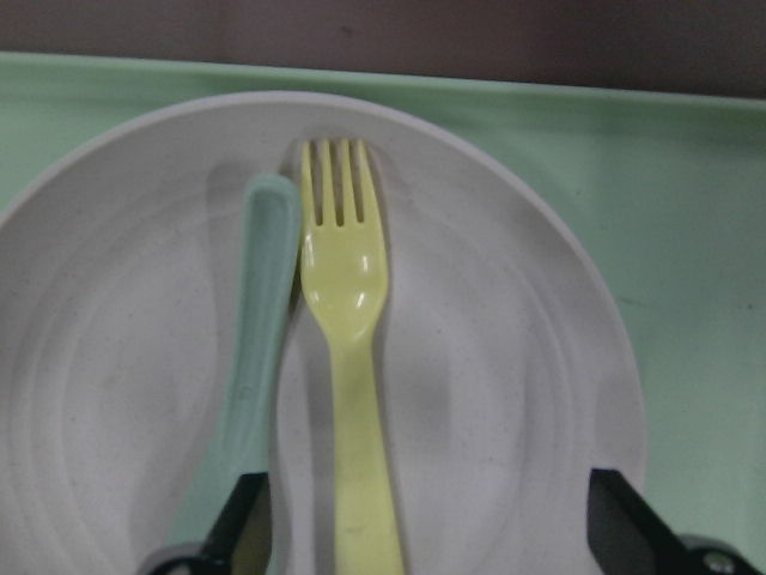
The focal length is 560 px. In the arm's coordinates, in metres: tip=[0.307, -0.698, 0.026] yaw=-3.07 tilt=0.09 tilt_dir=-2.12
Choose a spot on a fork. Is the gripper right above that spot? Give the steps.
Fork: at (344, 268)
Spot straight below the gripper: (420, 468)
Error right in the picture ≈ -0.022 m
Error up in the picture ≈ 0.065 m
Picture right, in the arm's axes = (cos(yaw), sin(yaw)) = (cos(-3.07), sin(-3.07)) = (-0.997, -0.072)
Picture up, in the arm's axes = (-sin(yaw), cos(yaw)) = (0.072, -0.997)
Move = error right × picture right + error up × picture up = -0.022 × (-0.997, -0.072) + 0.065 × (0.072, -0.997) = (0.027, -0.063) m
Target = tip + move = (0.307, -0.698) + (0.027, -0.063) = (0.334, -0.761) m
Distance to move = √(0.027² + (-0.063)²) = 0.069 m
Lined up (within 0.02 m)? 0.069 ≥ 0.02, so no
